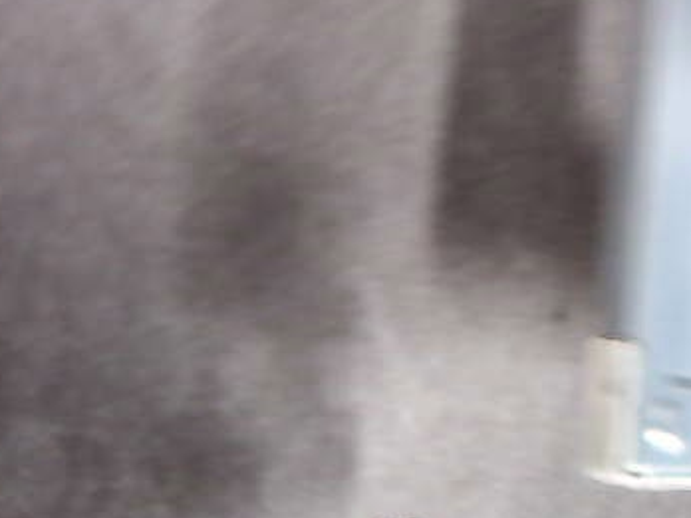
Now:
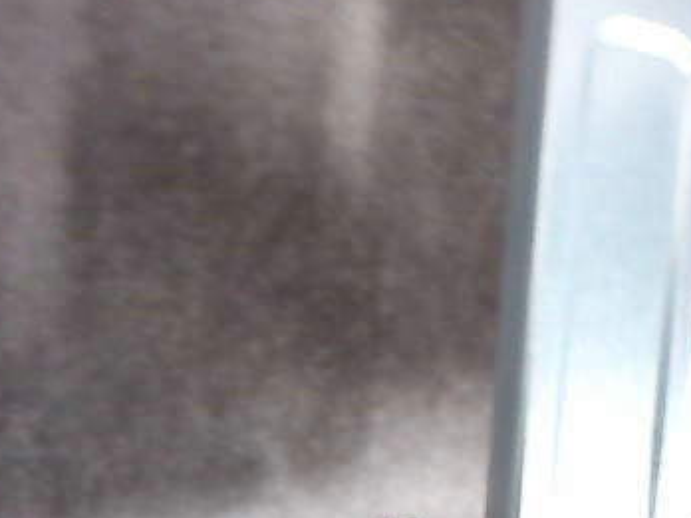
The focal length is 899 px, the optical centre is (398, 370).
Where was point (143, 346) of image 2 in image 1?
[280, 158]
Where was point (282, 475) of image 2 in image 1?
[380, 309]
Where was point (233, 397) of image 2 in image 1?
[347, 225]
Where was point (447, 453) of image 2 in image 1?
[511, 321]
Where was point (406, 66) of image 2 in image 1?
out of view
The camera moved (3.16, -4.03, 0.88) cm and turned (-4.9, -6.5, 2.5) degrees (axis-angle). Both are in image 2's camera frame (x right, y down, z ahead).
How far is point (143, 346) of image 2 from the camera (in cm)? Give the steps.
Same point in image 1: (280, 158)
Lens distortion: small
Corrected for the turn = (280, 158) rotated by (4.9, 6.5, -2.5) degrees = (370, 81)
Shift in y = 81 − 346 = -265 px
Pixels from centre = 81 − 370 = -289 px
Depth = (focal length × move down − pixels from centre × move ahead) ÷ shift = (899 × (-4.03) − (-289) × 0.88) ÷ (-265) = (-3622.97 − (-254.32)) ÷ (-265) = -3368.65 ÷ (-265) = 12.7 cm
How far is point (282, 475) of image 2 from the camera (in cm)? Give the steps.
Same point in image 1: (380, 309)
Lens distortion: small
Corrected for the turn = (380, 309) rotated by (4.9, 6.5, -2.5) degrees = (478, 229)
Shift in y = 229 − 475 = -246 px
Pixels from centre = 229 − 370 = -141 px
Depth = (focal length × move down − pixels from centre × move ahead) ÷ shift = (899 × (-4.03) − (-141) × 0.88) ÷ (-246) = (-3622.97 − (-124.08)) ÷ (-246) = -3498.89 ÷ (-246) = 14.2 cm
